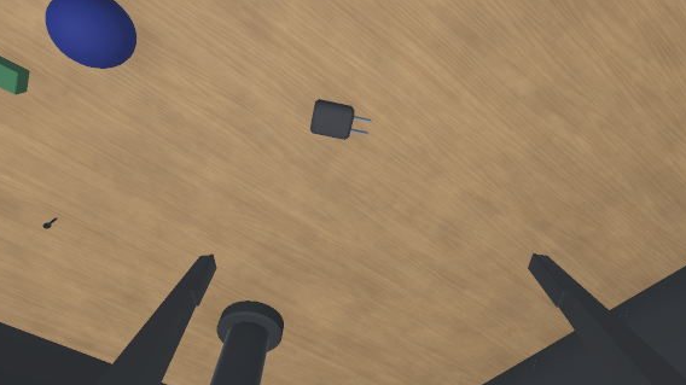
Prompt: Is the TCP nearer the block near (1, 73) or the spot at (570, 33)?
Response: The spot at (570, 33)

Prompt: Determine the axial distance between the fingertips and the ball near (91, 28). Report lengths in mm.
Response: Approximately 162 millimeters

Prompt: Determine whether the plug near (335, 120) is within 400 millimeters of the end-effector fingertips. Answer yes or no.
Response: Yes

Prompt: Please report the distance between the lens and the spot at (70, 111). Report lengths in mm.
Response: Approximately 305 millimeters

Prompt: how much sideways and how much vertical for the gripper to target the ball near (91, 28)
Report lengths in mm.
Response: 188 millimeters to the left; 64 millimeters up

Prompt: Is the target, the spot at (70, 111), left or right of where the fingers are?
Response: Left

